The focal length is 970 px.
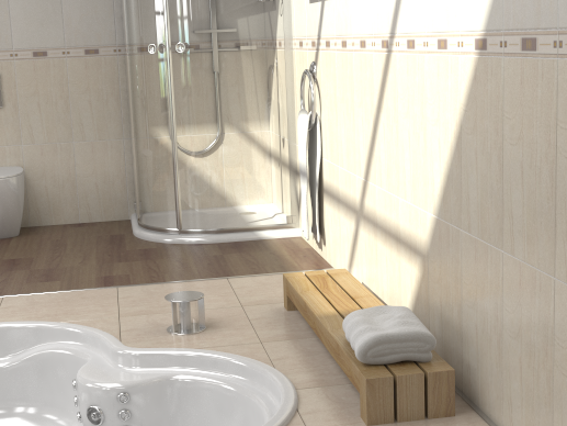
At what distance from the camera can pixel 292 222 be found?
533 cm

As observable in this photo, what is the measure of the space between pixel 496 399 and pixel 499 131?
2.42 ft

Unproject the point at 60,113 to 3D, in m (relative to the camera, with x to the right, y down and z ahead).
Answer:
(-1.34, -0.60, 5.87)

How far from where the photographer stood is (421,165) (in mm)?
3172

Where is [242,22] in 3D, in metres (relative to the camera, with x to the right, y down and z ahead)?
(-0.21, -1.00, 5.11)

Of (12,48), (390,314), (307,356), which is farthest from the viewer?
(12,48)

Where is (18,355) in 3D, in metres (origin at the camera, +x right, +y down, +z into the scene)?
(-1.04, 0.56, 3.81)

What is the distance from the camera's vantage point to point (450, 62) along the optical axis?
112 inches

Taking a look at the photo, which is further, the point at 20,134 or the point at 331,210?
the point at 20,134

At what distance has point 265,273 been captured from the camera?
14.8ft

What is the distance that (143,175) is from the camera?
17.7ft

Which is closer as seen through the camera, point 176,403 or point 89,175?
point 176,403

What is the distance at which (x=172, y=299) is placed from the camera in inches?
143

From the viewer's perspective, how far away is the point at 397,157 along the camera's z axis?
3.43 meters

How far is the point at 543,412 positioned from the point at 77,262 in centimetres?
305

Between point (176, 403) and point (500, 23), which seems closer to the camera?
point (500, 23)

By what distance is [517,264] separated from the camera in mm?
2470

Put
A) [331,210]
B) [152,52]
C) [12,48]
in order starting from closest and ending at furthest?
[331,210]
[152,52]
[12,48]

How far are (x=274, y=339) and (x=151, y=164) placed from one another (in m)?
2.06

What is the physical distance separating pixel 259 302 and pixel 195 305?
0.44 metres

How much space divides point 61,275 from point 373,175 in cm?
173

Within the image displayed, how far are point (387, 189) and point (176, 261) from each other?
1.59 metres

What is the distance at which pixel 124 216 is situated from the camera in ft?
19.8
